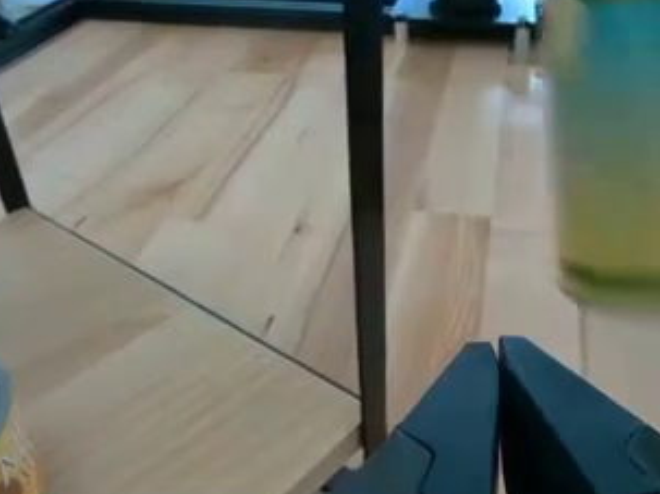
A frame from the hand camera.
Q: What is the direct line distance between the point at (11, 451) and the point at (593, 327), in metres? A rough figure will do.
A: 0.23 m
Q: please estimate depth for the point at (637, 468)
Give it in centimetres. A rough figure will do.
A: 6 cm
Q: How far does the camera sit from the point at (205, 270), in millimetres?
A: 362 mm
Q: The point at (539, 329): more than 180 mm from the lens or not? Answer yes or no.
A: yes
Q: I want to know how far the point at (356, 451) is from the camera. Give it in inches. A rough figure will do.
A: 8 in
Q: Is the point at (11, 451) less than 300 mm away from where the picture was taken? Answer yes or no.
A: yes
